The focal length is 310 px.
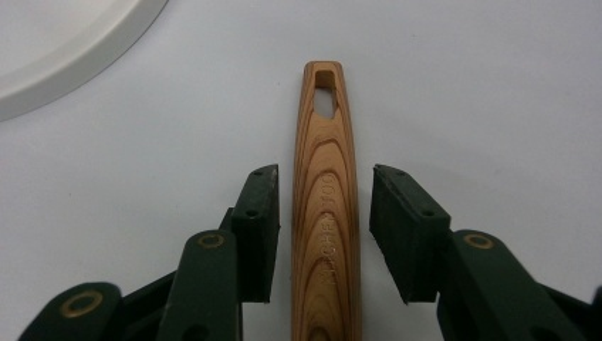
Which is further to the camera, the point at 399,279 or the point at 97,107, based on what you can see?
the point at 97,107

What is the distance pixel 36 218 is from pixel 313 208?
0.112 m

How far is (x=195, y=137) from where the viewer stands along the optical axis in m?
0.131

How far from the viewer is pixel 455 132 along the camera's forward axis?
130 mm

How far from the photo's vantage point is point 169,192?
12.5 cm

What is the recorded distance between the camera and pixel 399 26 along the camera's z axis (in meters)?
0.144

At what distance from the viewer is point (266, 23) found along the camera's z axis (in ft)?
0.477

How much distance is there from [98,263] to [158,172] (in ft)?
0.135

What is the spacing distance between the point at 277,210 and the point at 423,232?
0.041 metres

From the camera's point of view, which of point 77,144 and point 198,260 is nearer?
point 198,260

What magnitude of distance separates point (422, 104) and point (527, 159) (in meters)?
0.048

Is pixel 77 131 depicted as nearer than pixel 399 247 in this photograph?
No

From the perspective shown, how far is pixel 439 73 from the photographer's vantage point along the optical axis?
138 mm

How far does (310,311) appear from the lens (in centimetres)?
9.7

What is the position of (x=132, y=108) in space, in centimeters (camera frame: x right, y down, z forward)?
(-7.4, -2.7, 13.5)

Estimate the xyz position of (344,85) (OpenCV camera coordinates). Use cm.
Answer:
(1.8, -3.4, 12.6)

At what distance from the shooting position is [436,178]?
125mm

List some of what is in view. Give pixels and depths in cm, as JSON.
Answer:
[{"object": "wooden handle", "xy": [324, 206], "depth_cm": 10.6}]
